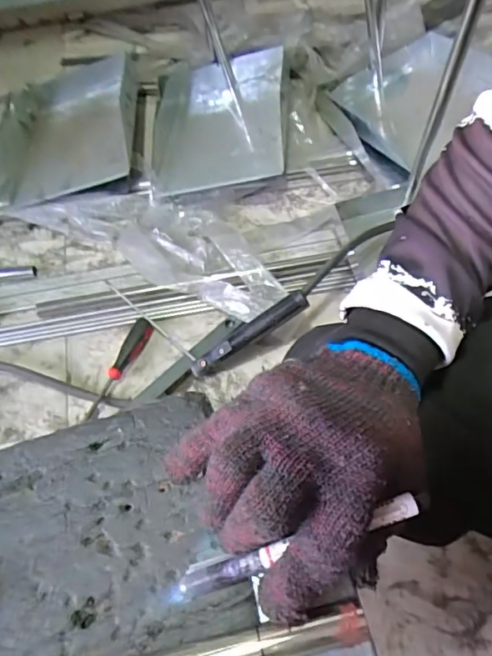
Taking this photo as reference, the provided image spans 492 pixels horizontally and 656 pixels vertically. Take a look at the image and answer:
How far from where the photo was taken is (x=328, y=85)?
38.48 inches

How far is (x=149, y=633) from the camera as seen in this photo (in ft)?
0.851

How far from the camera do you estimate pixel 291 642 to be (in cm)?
23.9

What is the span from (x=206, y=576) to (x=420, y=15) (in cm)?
122.0

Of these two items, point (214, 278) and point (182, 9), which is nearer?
point (214, 278)

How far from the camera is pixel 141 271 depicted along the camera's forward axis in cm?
83.7

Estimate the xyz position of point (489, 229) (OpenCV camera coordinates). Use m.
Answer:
(0.152, -0.062, 0.308)

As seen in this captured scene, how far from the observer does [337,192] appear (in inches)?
35.73

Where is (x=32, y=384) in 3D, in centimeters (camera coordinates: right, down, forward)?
(-33.2, 8.8, 76.4)

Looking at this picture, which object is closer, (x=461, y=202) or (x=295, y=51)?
(x=461, y=202)

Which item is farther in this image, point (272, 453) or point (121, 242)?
point (121, 242)

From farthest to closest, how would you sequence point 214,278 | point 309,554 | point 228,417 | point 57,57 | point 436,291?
point 57,57
point 214,278
point 436,291
point 228,417
point 309,554

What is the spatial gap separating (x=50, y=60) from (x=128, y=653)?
1.278m

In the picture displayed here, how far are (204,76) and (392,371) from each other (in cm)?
95.2

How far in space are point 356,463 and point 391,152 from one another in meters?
0.780

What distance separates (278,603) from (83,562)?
0.113 meters

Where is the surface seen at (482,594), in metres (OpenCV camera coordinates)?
(0.286, 0.322, 0.598)

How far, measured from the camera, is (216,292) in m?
0.802

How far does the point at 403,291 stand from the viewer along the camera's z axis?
303 millimetres

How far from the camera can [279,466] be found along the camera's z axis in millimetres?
236

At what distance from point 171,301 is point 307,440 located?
0.596 metres

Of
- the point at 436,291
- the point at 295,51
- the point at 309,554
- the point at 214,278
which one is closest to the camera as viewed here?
the point at 309,554

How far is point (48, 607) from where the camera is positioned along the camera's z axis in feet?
0.873
